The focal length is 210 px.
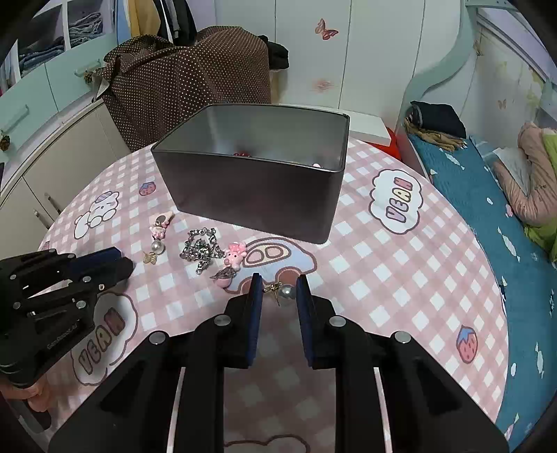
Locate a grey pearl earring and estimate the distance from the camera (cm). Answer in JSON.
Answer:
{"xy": [284, 292], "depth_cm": 13.6}

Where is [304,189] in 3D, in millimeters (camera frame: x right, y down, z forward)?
(15, -22, 125)

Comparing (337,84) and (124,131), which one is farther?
(337,84)

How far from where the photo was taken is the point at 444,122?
0.745 meters

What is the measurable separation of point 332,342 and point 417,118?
1143 mm

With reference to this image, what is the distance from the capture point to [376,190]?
0.201 m

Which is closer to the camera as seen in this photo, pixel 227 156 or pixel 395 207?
pixel 227 156

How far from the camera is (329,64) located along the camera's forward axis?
3.024ft

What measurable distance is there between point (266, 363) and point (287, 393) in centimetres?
2.3

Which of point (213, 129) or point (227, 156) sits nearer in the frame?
point (227, 156)

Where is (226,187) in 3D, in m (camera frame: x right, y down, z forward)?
(-0.036, -0.027, 0.144)

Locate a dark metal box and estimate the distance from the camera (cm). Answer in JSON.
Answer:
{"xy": [258, 195], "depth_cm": 14.1}

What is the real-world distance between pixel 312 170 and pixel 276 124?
10.6 centimetres

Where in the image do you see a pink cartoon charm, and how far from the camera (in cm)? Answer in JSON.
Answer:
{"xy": [235, 256], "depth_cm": 15.2}

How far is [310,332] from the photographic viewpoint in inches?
2.95

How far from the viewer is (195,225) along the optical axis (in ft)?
0.583

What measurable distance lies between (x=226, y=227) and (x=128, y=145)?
874mm

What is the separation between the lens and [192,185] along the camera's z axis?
15.4cm

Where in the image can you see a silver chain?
[202, 247]

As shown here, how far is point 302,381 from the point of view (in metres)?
0.102

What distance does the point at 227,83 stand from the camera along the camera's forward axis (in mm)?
571
